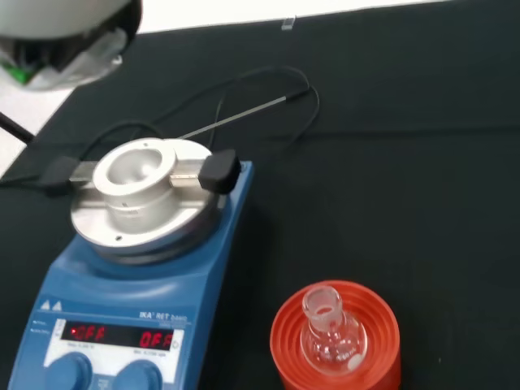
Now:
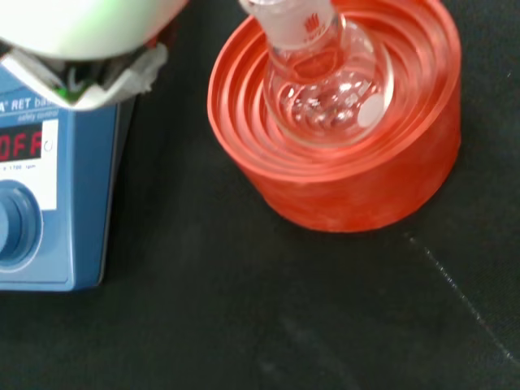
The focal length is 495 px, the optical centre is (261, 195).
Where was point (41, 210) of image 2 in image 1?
[164, 382]
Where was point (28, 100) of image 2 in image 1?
[167, 315]
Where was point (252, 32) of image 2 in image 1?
[296, 301]
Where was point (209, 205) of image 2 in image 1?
out of view
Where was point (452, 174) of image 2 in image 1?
out of view
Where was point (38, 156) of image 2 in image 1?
[167, 349]
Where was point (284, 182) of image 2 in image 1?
out of view
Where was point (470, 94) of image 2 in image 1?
[407, 353]
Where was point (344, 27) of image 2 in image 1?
[346, 319]
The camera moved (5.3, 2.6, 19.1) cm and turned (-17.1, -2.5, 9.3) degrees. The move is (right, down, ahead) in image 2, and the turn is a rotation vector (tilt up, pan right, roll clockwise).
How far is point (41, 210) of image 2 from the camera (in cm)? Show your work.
In image 1: (164, 382)
Lens distortion: small
With the camera's turn undone = (164, 382) rotated by (17.1, 2.5, -9.3) degrees = (210, 236)
Disparity in x = 210 - 41 = 169 px
Pixels from centre = 210 - 261 = -51 px
Depth = (focal length * move right - pixels from centre * move ahead) / disparity = (495 * 5.3 - (-51) * 19.1) / 169 = (2623.5 - (-974.1)) / 169 = 3597.6 / 169 = 21.3 cm
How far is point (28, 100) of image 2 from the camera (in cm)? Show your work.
In image 1: (167, 315)
Lens distortion: small
With the camera's turn undone = (167, 315) rotated by (17.1, 2.5, -9.3) degrees = (200, 177)
Disparity in x = 200 - 28 = 172 px
Pixels from centre = 200 - 261 = -61 px
Depth = (focal length * move right - pixels from centre * move ahead) / disparity = (495 * 5.3 - (-61) * 19.1) / 172 = (2623.5 - (-1165.1)) / 172 = 3788.6 / 172 = 22.0 cm
